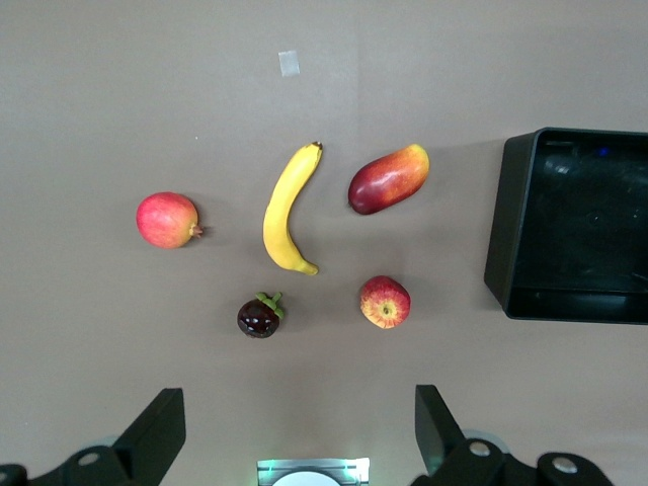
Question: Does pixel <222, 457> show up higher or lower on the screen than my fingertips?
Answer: lower

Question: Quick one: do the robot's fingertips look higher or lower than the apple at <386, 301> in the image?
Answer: lower

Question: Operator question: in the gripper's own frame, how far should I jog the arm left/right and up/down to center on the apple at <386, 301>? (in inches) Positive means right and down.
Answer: 3.6, 1.8

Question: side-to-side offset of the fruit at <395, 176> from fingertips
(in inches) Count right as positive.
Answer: 3.8

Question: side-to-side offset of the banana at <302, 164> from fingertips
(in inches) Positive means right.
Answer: -0.9

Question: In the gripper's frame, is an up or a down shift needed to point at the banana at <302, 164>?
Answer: up

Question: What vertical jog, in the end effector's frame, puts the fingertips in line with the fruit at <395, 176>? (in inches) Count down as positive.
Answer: -4.8

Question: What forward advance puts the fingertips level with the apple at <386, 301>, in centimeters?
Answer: 37.5

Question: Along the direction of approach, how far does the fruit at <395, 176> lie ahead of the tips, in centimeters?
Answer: 35.1

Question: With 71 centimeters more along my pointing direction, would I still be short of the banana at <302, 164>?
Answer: no

